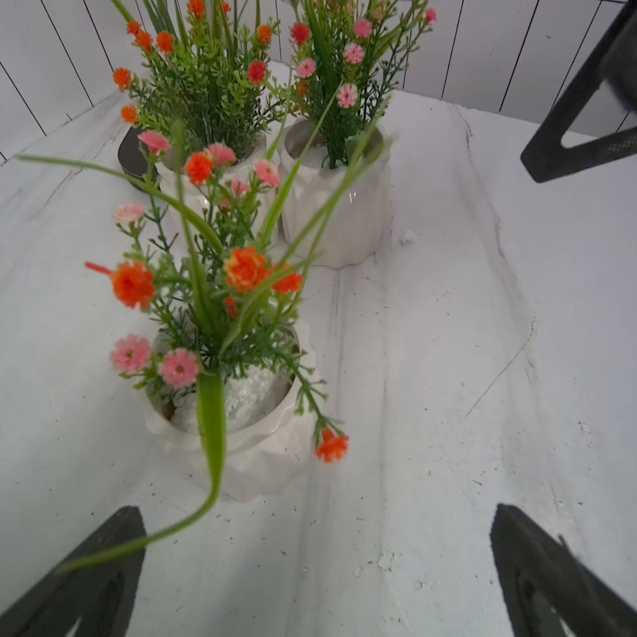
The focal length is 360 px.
Check whether the end effector's approach axis comes within 3 cm of the white pot at pixel (x=362, y=213). Format: JSON -> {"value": false}
Check whether the end effector's approach axis comes within 5 cm of the orange-flowered potted gypsophila at pixel (x=206, y=83). Format: JSON -> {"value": false}
how far in front of the tool tip is the white pot at pixel (x=362, y=213), along the approach
I need it in centimetres. Format: JSON -> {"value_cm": 20.5}
Ignoring left-right and up-down, how far ahead of the fingers along the gripper's pointing direction is the orange-flowered potted gypsophila at pixel (x=206, y=83), in centimetres? Format: JSON -> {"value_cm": 18.5}
